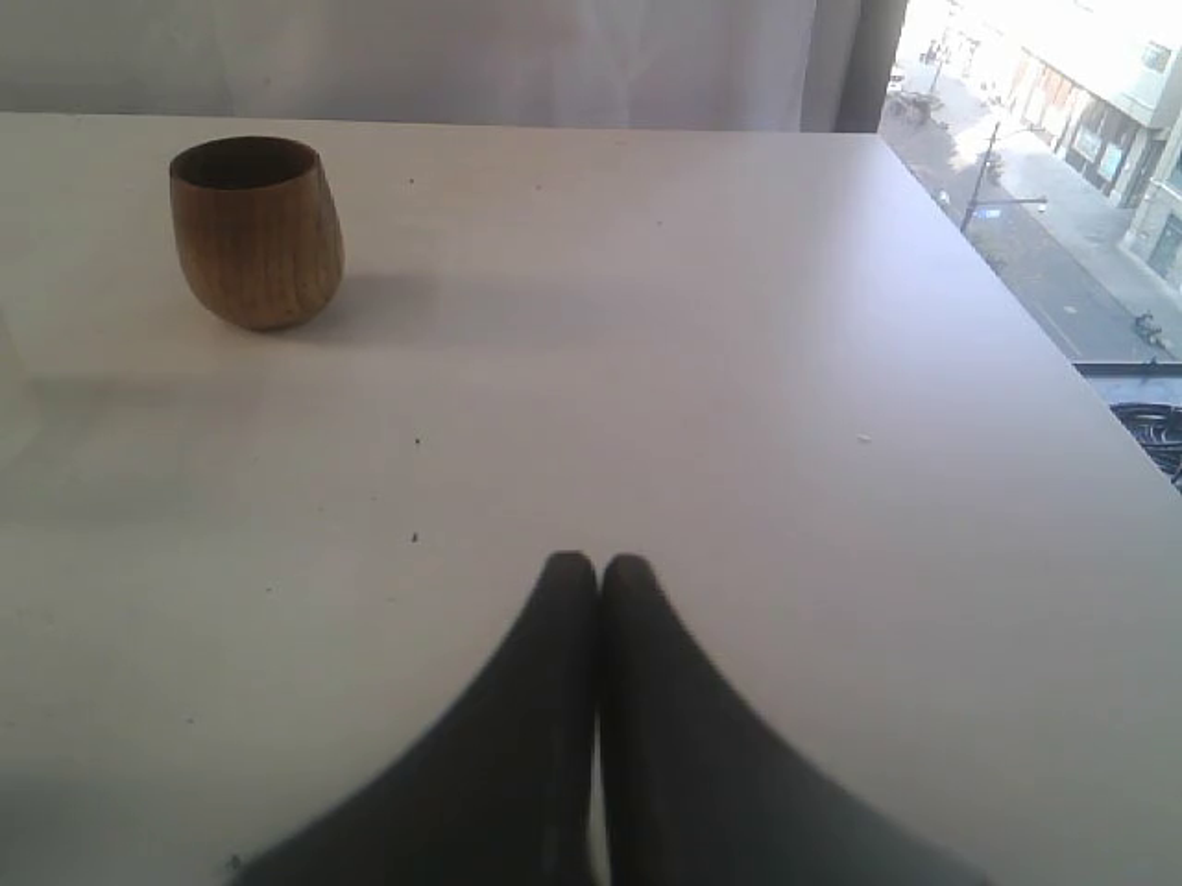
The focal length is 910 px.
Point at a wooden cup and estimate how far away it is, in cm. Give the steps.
Position in the image: (259, 233)
Edges: (245, 137), (270, 331)
Span in pixels = sqrt((270 - 245)^2 + (331 - 137)^2) = 196 px
Actual span: about 9.8 cm
Depth = focal length * actual span / span in pixels = 910 * 9.8 / 196 = 45.5 cm
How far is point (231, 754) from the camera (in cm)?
27.5
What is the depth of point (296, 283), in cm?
44.3
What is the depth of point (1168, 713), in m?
0.299
